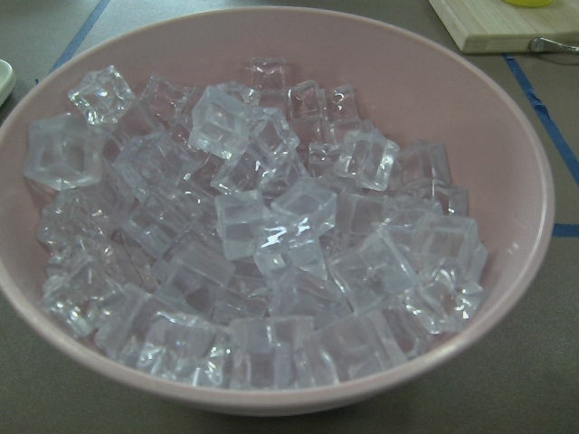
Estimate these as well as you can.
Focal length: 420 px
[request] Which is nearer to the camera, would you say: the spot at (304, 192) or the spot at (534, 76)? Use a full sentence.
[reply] Looking at the spot at (304, 192) and the spot at (534, 76), the camera sits closer to the spot at (304, 192).
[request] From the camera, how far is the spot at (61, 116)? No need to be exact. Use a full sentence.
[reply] The camera sees the spot at (61, 116) at a depth of 17 centimetres.
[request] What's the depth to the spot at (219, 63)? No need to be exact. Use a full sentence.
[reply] The camera is separated from the spot at (219, 63) by 23 centimetres.
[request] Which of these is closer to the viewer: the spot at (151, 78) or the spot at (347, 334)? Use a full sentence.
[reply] Comparing the spot at (151, 78) and the spot at (347, 334), the smaller distance from the camera belongs to the spot at (347, 334).
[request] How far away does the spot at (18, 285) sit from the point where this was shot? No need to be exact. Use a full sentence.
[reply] Seen from the camera, the spot at (18, 285) lies at a depth of 12 centimetres.
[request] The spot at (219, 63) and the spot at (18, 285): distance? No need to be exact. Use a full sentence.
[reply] The Euclidean distance from the spot at (219, 63) to the spot at (18, 285) measures 15 centimetres.
